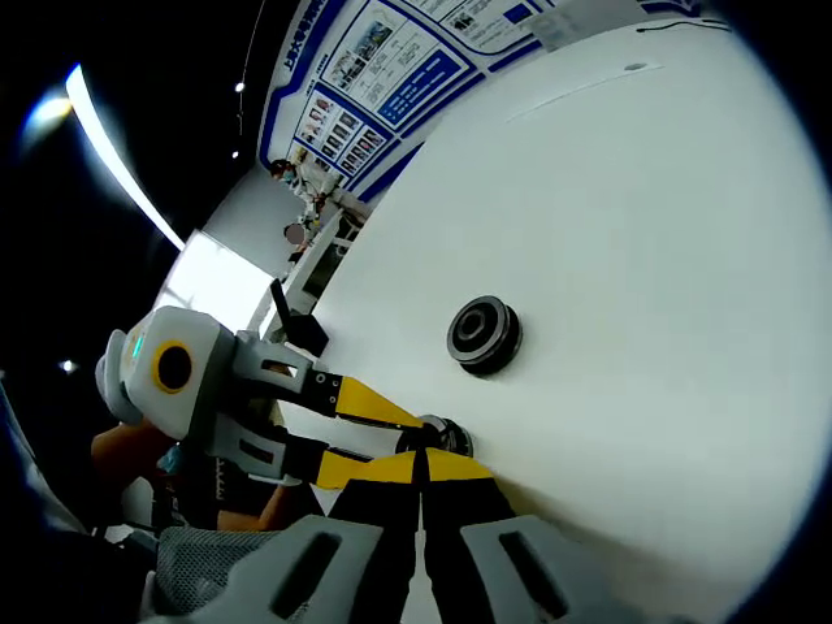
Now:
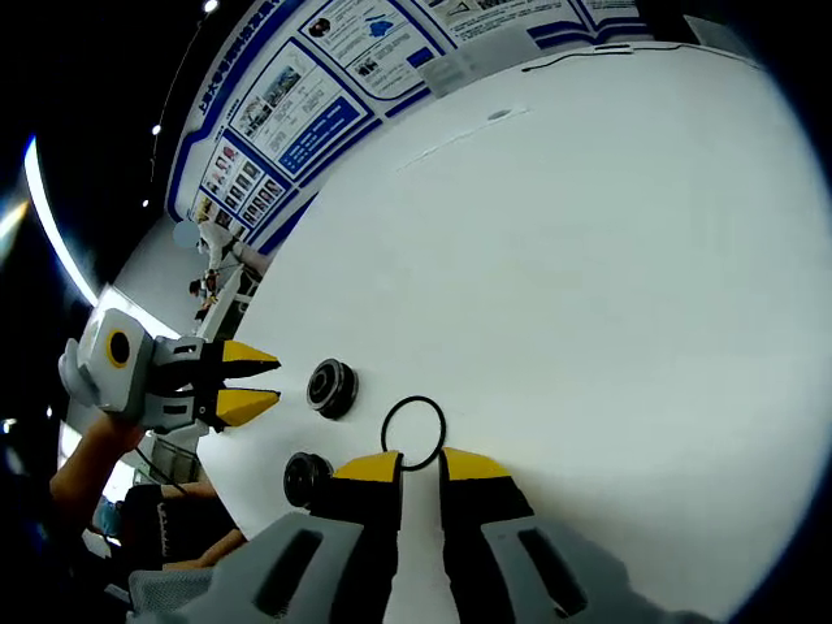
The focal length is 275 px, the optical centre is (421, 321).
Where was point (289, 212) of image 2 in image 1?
[391, 162]
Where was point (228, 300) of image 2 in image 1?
[325, 244]
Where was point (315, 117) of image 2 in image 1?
[413, 69]
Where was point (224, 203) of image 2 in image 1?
[321, 152]
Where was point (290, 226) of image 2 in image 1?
[393, 175]
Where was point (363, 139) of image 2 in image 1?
[466, 93]
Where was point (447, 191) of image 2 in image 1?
[605, 131]
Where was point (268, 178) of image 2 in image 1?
[367, 128]
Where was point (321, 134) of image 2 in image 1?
[422, 86]
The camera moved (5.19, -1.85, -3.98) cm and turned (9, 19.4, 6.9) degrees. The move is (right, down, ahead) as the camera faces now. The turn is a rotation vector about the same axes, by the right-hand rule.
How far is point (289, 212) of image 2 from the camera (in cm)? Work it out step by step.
In image 1: (391, 162)
Lens distortion: too large to triangulate
Depth by eye ≈ 269.1 cm
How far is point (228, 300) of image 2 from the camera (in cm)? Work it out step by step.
In image 1: (325, 244)
Lens distortion: too large to triangulate
Depth by eye ≈ 158.5 cm
